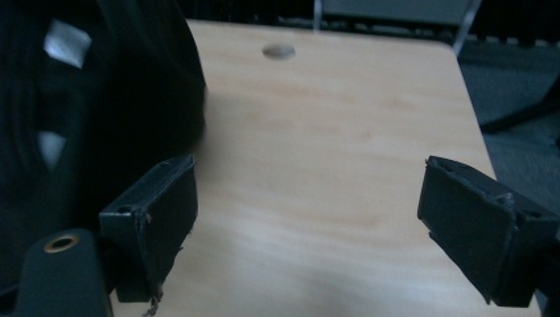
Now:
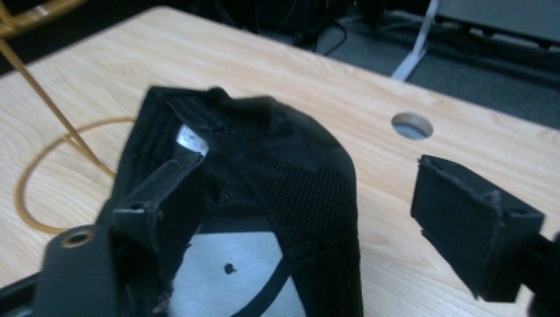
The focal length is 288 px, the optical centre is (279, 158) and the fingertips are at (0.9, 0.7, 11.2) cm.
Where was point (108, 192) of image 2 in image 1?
out of view
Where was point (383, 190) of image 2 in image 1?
[256, 93]
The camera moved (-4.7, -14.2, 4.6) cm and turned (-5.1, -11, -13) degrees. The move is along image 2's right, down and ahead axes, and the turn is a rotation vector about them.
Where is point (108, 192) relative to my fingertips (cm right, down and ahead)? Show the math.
Same point in image 1: out of view, so can't triangulate
Estimated depth ≈ 29.4 cm
Right of the camera = (x - centre x) · depth / focal length = (108 - 279) · 29.4 / 288 = -17.5 cm
Down from the camera = (y - centre y) · depth / focal length = (192 - 158) · 29.4 / 288 = 3.5 cm
Offset = (right, down, depth) - fingertips = (-17.5, 3.5, 29.4) - (0.9, 0.7, 11.2) = (-18.4, 2.8, 18.2) cm
Would closing now pinch that exact spot? no
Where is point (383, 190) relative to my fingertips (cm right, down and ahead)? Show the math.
Same point in image 1: (256, 93)
Lens distortion: small
With the camera's turn undone = (256, 93) rotated by (5.1, 11, 13) degrees = (330, 68)
Parallax in y = 68 - 190 = -122 px
Pixels from centre = 68 - 158 = -90 px
Depth = (focal length · move down - pixels from centre · move ahead) / parallax = (288 · (-14.2) - (-90) · 4.6) / (-122) = (-4089.6 - (-414)) / (-122) = -3675.6 / (-122) = 30.1 cm
Right of the camera = (x - centre x) · depth / focal length = (383 - 279) · 30.1 / 288 = 10.9 cm
Down from the camera = (y - centre y) · depth / focal length = (190 - 158) · 30.1 / 288 = 3.3 cm
Offset = (right, down, depth) - fingertips = (10.9, 3.3, 30.1) - (0.9, 0.7, 11.2) = (10.0, 2.6, 18.9) cm
Would closing now pinch that exact spot? no
